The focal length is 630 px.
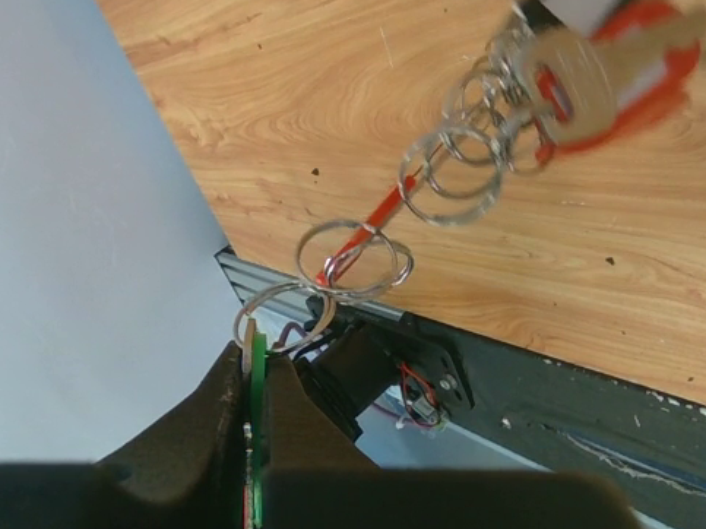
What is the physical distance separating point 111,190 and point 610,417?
0.558m

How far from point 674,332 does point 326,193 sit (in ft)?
0.860

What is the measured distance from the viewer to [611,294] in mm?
342

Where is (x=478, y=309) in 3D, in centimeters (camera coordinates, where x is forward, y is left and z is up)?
(44.0, -8.4, -3.0)

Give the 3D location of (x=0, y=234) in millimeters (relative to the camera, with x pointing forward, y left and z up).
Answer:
(638, 379, 32)

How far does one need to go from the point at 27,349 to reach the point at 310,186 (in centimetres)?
40.2

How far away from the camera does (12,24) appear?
61.2 centimetres

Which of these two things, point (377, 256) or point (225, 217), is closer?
point (377, 256)

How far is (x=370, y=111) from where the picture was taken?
1.300 feet

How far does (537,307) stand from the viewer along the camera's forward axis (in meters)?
0.394

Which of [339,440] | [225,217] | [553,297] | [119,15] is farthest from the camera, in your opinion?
[225,217]

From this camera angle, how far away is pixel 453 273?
437 mm

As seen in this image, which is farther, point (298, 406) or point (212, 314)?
point (212, 314)

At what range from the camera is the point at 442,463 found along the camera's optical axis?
0.650 meters

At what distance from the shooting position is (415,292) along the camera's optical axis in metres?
0.489

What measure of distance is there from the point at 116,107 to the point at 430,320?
44.0 cm

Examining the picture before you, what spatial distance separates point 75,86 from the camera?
65.9 cm

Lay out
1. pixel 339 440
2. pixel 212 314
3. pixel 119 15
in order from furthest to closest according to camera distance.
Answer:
pixel 212 314 → pixel 119 15 → pixel 339 440

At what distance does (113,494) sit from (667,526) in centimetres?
47.1

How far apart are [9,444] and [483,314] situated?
558 millimetres

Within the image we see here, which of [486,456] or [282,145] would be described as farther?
[486,456]

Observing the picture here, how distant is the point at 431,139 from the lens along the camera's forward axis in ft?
1.181

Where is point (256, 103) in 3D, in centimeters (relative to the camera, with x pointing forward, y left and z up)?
(49.2, 7.7, 12.7)
